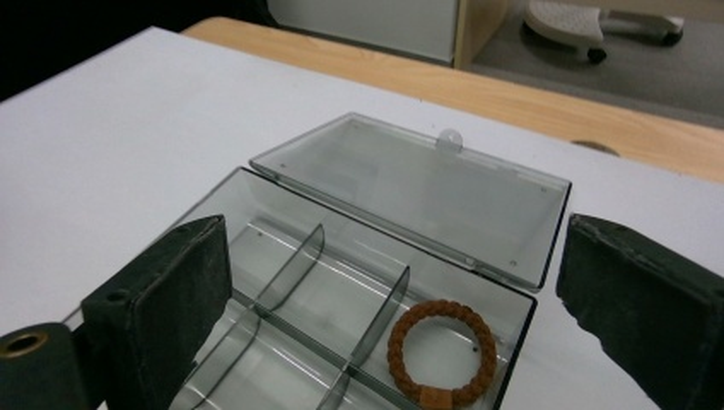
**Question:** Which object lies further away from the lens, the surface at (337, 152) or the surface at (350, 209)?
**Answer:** surface at (337, 152)

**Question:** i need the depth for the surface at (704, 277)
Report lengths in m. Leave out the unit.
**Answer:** 0.064

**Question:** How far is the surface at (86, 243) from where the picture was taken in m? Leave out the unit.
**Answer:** 0.260

